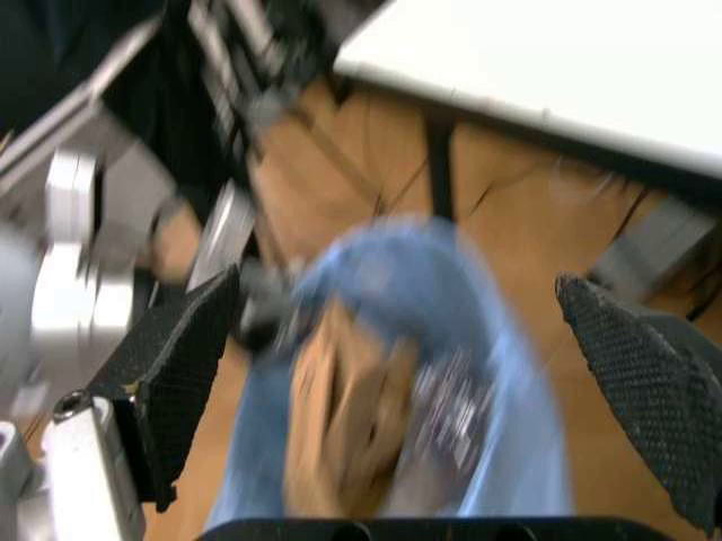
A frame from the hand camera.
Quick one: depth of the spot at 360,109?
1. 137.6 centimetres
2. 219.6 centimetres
2
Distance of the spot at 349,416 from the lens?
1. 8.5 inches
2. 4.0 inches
1
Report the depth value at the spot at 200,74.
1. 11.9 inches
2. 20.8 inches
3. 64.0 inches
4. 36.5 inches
4
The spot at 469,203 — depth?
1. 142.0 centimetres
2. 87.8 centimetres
1
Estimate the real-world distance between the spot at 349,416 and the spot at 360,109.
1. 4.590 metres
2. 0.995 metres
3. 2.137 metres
3
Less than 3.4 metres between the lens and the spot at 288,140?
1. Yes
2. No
1
